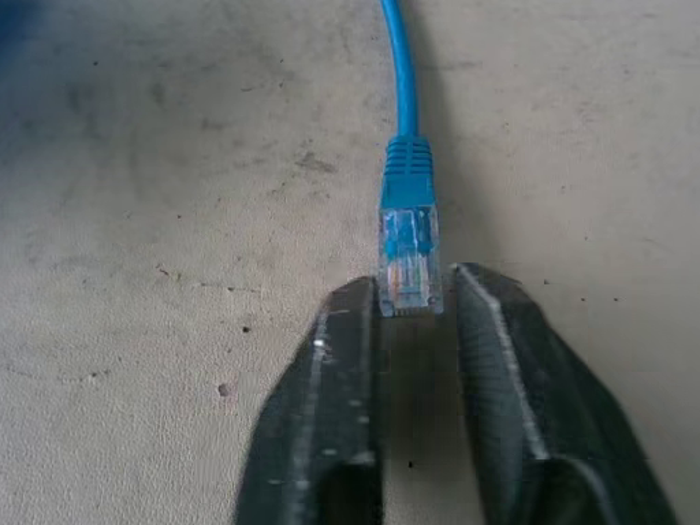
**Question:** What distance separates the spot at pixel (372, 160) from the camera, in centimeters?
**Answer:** 12.4

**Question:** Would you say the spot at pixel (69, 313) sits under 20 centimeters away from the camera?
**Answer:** yes

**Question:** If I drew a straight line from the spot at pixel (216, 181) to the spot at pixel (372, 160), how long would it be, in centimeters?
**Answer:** 3.5

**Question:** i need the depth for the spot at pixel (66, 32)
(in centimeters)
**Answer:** 14.9

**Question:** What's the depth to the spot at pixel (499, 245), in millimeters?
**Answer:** 112

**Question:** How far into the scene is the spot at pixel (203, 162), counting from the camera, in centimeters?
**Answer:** 12.4

